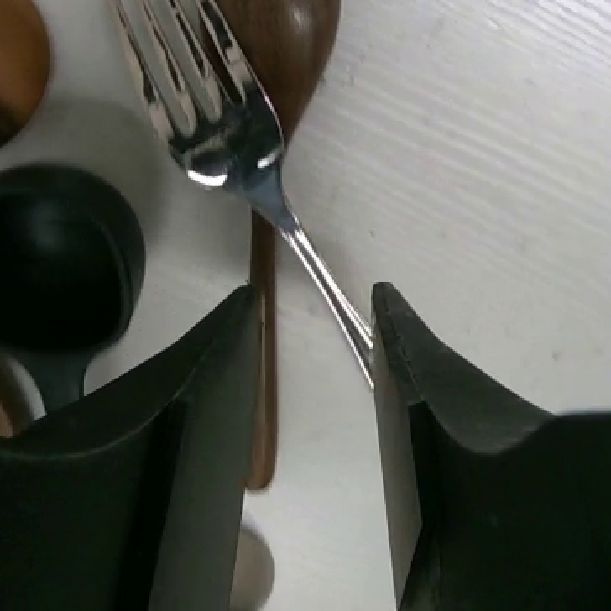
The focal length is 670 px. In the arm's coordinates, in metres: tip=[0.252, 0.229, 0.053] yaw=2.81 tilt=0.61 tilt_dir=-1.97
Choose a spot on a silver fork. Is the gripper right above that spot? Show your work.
Silver fork: pixel (222, 136)
Going straight down, the gripper lands at: (314, 257)
Error right in the image ≈ -0.020 m
Error up in the image ≈ 0.036 m
Image right, in the arm's axes = (cos(yaw), sin(yaw)) = (cos(2.81), sin(2.81)) = (-0.946, 0.326)
Image up, in the arm's axes = (-sin(yaw), cos(yaw)) = (-0.326, -0.946)
Move = error right · image right + error up · image up = -0.020 · (-0.946, 0.326) + 0.036 · (-0.326, -0.946) = (0.007, -0.041) m
New position = tip + move = (0.252, 0.229) + (0.007, -0.041) = (0.259, 0.188) m
Distance to move = √(0.007² + (-0.041)²) = 0.042 m
Lined up (within 0.02 m)? 0.042 ≥ 0.02, so no
